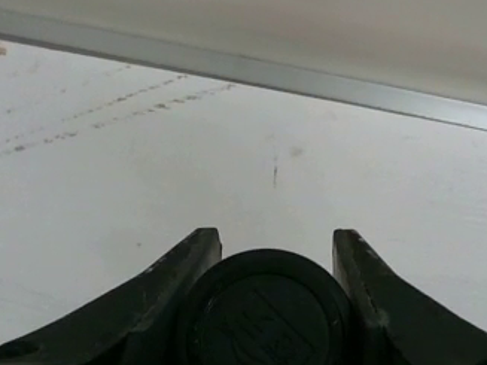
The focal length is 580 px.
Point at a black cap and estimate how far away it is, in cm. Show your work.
Position in the image: (265, 356)
Opposite edges: (177, 344), (347, 344)
Size in pixels = 347 - 177 = 170 px
Physical size ≈ 2.9 cm
Depth = focal length × physical size / size in pixels = 580 × 2.9 / 170 = 9.9 cm
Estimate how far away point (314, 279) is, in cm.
10.5
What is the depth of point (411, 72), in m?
0.43
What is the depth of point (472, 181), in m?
0.39
